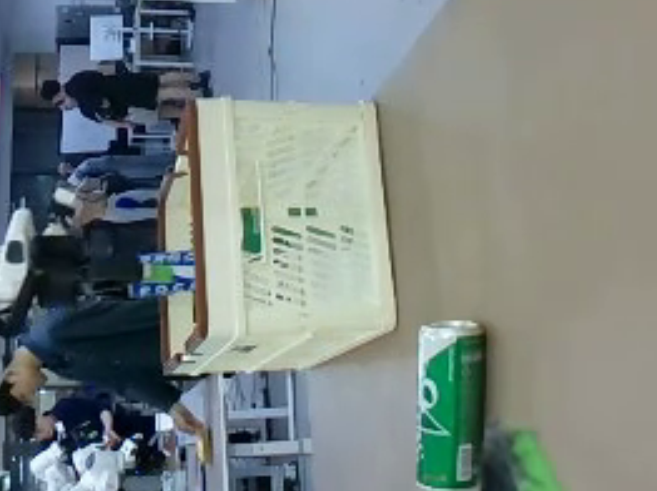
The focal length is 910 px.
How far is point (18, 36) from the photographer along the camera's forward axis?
4.635m

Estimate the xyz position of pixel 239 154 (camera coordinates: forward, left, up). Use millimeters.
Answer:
(832, 81, 84)

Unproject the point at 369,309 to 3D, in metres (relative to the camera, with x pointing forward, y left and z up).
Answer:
(0.834, -0.039, -0.058)

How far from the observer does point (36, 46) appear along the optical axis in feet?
15.244

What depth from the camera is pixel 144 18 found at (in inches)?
187.96

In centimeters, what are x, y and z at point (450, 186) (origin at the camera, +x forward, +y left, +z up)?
(74.5, -10.0, 4.8)

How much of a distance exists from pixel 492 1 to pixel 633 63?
0.657ft

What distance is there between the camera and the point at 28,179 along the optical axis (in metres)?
4.605

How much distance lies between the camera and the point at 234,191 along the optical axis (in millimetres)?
818

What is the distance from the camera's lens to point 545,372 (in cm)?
59.2

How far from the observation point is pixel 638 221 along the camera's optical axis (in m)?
0.484

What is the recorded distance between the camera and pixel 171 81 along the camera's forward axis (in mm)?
4724

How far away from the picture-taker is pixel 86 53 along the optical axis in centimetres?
469.0

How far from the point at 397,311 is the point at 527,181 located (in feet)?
0.915
